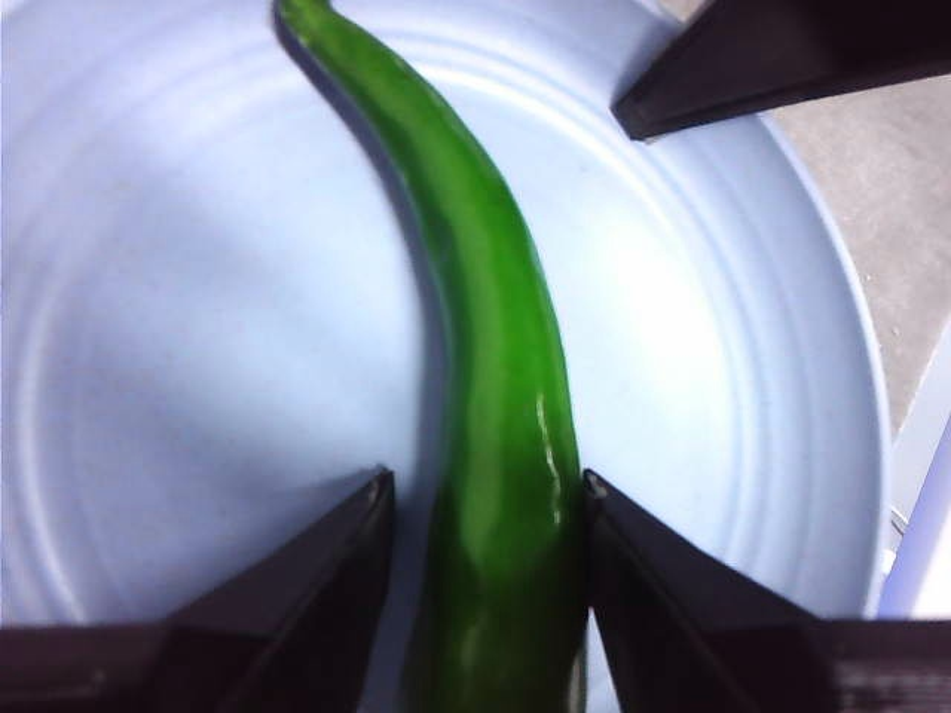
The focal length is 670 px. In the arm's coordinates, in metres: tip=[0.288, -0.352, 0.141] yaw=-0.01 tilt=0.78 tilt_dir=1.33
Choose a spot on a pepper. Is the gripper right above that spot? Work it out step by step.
Pepper: at (498, 373)
Going straight down, the gripper lands at: (486, 493)
Error right in the image: about 0.000 m
Error up in the image: about 0.020 m
Image right, in the arm's axes = (cos(yaw), sin(yaw)) = (cos(-0.01), sin(-0.01)) = (1.000, -0.010)
Image up, in the arm's axes = (-sin(yaw), cos(yaw)) = (0.010, 1.000)
Move = error right * image right + error up * image up = 0.000 * (1.000, -0.010) + 0.020 * (0.010, 1.000) = (0.000, 0.020) m
Goal = tip + move = (0.288, -0.352) + (0.000, 0.020) = (0.288, -0.332) m
Distance to move = sqrt(0.000^2 + 0.020^2) = 0.02000 m
Lined up (within 0.02 m)? 0.02000 >= 0.02, so no
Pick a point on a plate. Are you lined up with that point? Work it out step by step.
Plate: at (180, 297)
Going straight down, the gripper lands at: (486, 493)
Error right in the image: about -0.061 m
Error up in the image: about 0.035 m
Image right, in the arm's axes = (cos(yaw), sin(yaw)) = (cos(-0.01), sin(-0.01)) = (1.000, -0.010)
Image up, in the arm's axes = (-sin(yaw), cos(yaw)) = (0.010, 1.000)
Move = error right * image right + error up * image up = -0.061 * (1.000, -0.010) + 0.035 * (0.010, 1.000) = (-0.061, 0.036) m
Goal = tip + move = (0.288, -0.352) + (-0.061, 0.036) = (0.227, -0.316) m
Distance to move = sqrt((-0.061)^2 + 0.036^2) = 0.071 m
Lined up (within 0.02 m)? 0.071 >= 0.02, so no
